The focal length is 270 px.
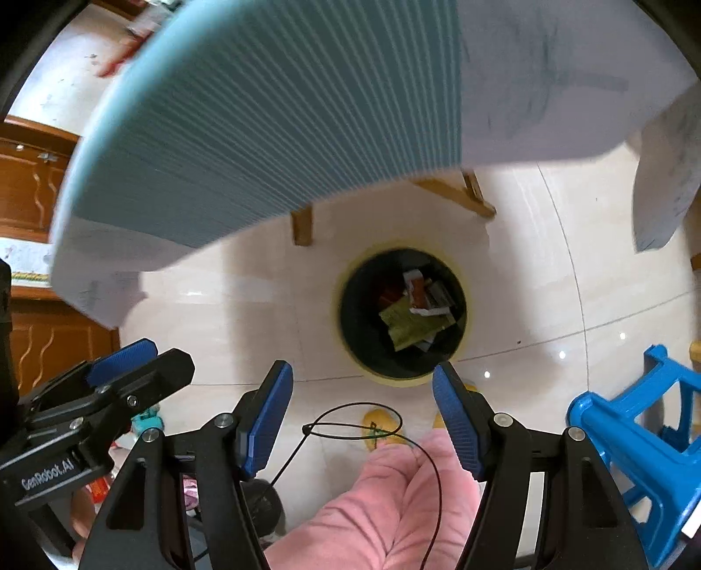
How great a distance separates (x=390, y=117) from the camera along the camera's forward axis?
0.346 feet

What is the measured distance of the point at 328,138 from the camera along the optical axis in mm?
116

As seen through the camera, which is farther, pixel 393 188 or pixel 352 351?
pixel 393 188

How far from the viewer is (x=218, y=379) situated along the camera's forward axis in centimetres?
86.9

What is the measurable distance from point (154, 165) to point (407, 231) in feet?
1.990

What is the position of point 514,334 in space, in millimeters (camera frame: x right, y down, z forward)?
(356, 80, 557)

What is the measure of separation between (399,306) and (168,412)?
1277mm

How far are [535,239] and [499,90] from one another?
1.921ft

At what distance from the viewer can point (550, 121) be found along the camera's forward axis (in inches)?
3.75

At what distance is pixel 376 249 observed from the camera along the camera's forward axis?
44.8 cm

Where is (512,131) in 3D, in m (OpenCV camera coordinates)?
(0.085, -0.096, 0.113)

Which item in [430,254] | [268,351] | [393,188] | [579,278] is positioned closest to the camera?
[430,254]

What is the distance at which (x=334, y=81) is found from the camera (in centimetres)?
7.7

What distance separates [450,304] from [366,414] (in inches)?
14.61

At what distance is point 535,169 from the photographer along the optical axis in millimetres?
535

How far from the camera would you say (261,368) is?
2.620ft

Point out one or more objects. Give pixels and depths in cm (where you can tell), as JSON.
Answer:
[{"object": "blue stool", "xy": [635, 439]}, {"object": "green packet", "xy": [410, 325], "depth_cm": 55.9}, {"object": "ribbed blue mat", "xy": [263, 132], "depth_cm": 10.1}]

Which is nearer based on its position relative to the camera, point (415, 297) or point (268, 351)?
point (415, 297)
